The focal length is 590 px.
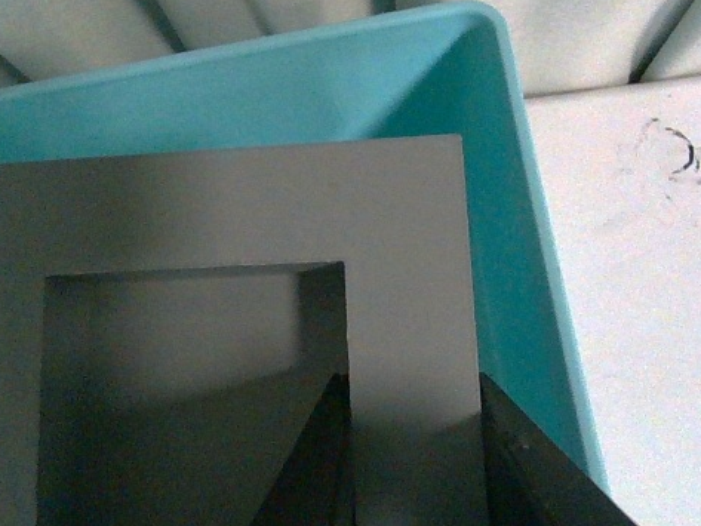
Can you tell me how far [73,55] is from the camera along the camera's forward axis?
20.8 centimetres

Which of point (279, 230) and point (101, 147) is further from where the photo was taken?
point (101, 147)

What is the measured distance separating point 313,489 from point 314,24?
0.178 metres

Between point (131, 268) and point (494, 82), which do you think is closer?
point (131, 268)

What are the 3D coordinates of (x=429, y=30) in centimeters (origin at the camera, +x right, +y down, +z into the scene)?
(2.6, -7.6, 19.2)

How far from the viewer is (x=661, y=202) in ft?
0.876

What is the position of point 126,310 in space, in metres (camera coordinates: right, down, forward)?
(-0.041, 0.009, 0.106)

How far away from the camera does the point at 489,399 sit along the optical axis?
0.292 ft

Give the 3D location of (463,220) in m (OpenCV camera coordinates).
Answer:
(0.017, -0.007, 0.091)

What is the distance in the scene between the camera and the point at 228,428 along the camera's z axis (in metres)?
0.103

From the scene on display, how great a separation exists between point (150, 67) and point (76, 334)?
0.129 metres

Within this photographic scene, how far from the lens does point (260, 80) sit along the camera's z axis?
0.206m

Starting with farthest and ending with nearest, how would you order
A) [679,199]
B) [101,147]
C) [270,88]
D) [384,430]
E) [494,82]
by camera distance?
[679,199] → [101,147] → [270,88] → [494,82] → [384,430]

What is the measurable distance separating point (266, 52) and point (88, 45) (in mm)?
67

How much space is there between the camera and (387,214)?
0.091 metres

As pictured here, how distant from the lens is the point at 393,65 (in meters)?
0.204

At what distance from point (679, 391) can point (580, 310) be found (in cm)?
4.9

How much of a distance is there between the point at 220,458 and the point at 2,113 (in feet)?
0.595

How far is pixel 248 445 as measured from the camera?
10.2 cm

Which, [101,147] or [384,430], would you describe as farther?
[101,147]

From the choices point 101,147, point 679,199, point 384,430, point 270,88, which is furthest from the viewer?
point 679,199

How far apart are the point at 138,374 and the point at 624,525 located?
0.260 ft

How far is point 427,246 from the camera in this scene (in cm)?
9.0
